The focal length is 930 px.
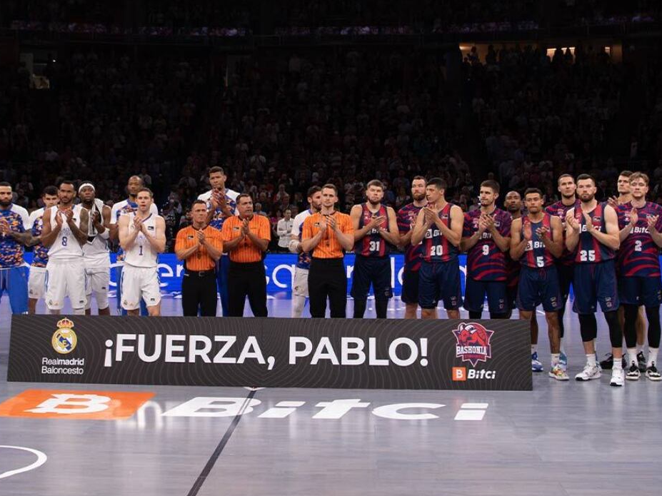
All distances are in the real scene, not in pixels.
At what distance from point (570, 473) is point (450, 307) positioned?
4.13m

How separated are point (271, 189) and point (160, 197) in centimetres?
427

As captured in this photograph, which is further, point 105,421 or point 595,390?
point 595,390

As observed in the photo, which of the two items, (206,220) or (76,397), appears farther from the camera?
(206,220)

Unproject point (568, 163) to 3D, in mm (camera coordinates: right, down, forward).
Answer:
(6219, -2206, 24542)

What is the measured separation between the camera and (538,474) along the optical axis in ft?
22.1

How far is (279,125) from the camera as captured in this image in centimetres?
2742

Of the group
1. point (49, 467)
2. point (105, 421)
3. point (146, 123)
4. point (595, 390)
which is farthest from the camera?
point (146, 123)

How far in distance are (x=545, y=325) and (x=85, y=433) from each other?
9229 mm

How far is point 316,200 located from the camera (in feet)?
41.6

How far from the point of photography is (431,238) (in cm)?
1068

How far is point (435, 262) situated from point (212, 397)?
3053 millimetres

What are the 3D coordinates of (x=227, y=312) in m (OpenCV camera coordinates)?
(-1.33, 0.83, 11.95)

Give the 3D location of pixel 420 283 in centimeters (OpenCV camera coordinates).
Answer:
(103, 41, 1079)

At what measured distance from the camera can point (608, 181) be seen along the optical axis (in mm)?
23880

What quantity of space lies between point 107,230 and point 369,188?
132 inches

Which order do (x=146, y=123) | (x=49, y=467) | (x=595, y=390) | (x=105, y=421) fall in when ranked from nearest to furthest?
(x=49, y=467) < (x=105, y=421) < (x=595, y=390) < (x=146, y=123)

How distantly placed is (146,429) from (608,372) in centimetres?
562

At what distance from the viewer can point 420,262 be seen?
426 inches

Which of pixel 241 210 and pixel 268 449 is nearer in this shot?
pixel 268 449

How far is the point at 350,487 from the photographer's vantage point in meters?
6.40

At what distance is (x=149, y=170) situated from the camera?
25.7m

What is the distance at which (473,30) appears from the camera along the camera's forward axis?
2963 cm
